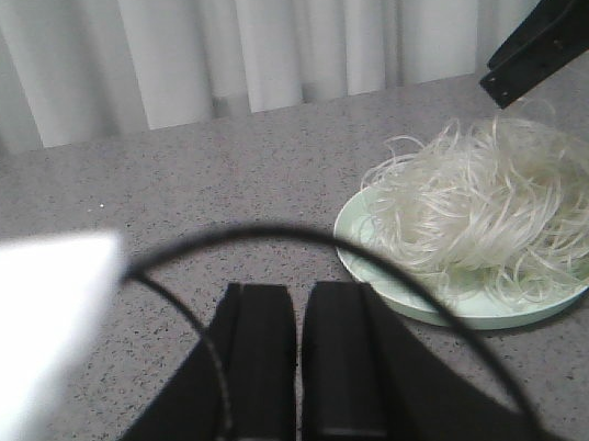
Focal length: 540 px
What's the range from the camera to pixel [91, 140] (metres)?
Approximately 0.677 metres

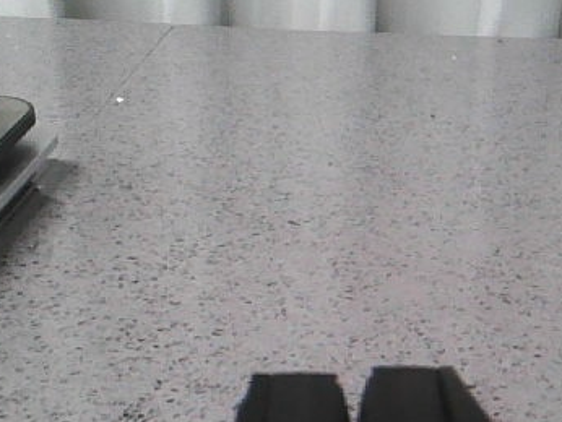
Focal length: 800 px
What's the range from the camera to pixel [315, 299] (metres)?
Approximately 0.300 metres

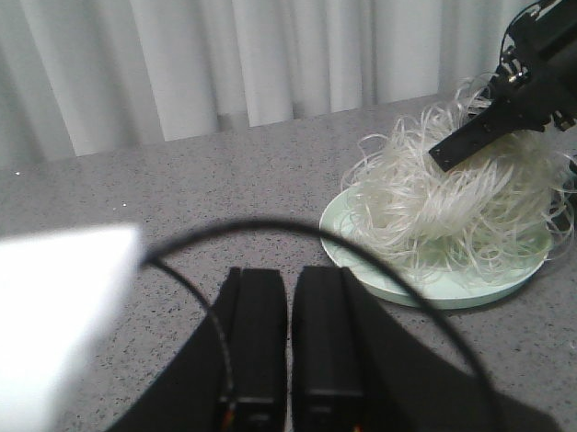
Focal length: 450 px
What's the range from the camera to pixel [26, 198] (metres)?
Approximately 0.573 metres

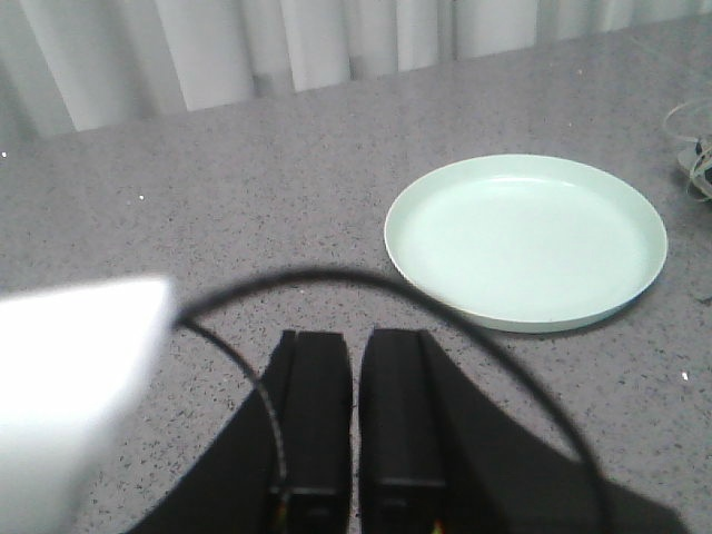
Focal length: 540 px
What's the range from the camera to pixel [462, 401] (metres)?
Approximately 0.086 metres

